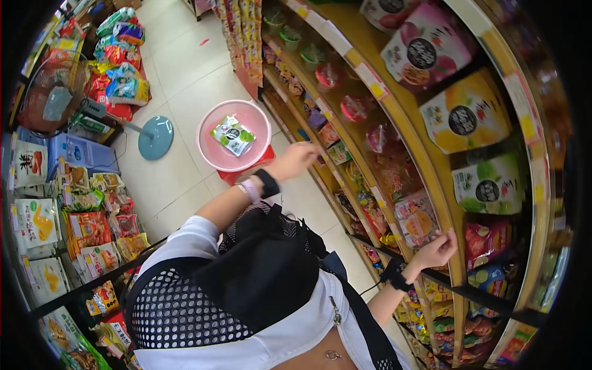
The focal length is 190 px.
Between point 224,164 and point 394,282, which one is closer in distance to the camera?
point 394,282

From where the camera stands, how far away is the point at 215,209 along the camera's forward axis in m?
0.343

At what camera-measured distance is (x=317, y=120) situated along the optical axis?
2.566ft

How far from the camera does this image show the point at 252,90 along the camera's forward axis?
117.6 centimetres

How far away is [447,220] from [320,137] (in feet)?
2.101

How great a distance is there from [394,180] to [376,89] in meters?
0.316

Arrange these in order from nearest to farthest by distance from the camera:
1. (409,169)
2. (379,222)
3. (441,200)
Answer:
(441,200)
(409,169)
(379,222)

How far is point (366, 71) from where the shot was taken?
0.335m

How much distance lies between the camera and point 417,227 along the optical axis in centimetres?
51.8

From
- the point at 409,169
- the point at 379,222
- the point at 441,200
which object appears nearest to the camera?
the point at 441,200

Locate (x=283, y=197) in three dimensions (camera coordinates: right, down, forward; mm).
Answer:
(-38, 98, 1297)

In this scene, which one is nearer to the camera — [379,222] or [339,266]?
[339,266]

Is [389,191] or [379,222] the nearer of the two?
[389,191]

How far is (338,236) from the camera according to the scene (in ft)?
4.390

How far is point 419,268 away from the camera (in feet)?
1.062

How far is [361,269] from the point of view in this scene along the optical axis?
130.9 centimetres

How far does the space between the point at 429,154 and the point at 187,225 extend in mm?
493

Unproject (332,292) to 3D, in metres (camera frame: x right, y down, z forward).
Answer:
(0.050, 0.128, 0.191)

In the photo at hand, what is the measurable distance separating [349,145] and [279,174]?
12.77 inches

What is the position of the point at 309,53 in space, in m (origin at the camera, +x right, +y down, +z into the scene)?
(0.064, -0.418, 0.507)

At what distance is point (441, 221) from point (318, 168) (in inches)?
34.29

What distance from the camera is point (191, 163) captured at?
1.240 m

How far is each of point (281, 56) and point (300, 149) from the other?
0.452 m
